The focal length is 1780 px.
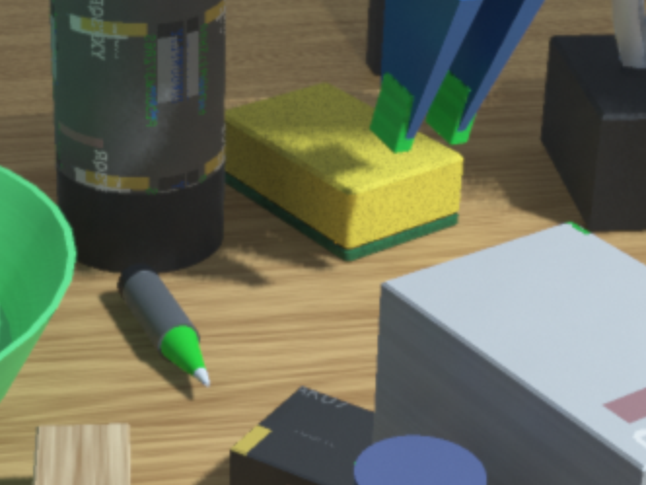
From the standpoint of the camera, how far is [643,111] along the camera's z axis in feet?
2.640

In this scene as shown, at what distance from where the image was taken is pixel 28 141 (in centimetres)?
89.8

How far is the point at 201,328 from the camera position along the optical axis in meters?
0.744

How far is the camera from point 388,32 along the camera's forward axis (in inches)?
27.57

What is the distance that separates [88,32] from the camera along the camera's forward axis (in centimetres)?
73.1

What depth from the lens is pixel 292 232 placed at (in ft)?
2.692
